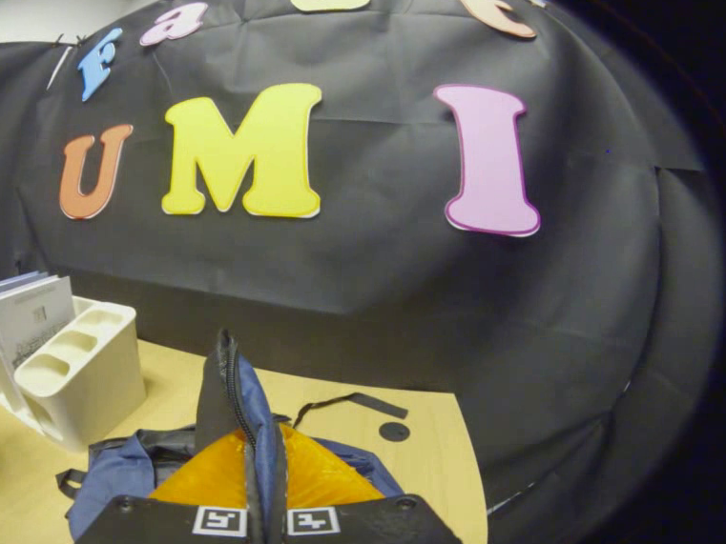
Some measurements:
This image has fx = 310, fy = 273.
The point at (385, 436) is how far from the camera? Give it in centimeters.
45.5 centimeters

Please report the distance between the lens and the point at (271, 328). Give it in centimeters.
56.5 centimeters

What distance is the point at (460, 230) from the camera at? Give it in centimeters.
49.2 centimeters

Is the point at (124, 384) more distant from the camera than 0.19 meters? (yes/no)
yes

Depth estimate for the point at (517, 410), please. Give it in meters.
0.542 meters

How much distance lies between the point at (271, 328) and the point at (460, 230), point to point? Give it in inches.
15.5 inches

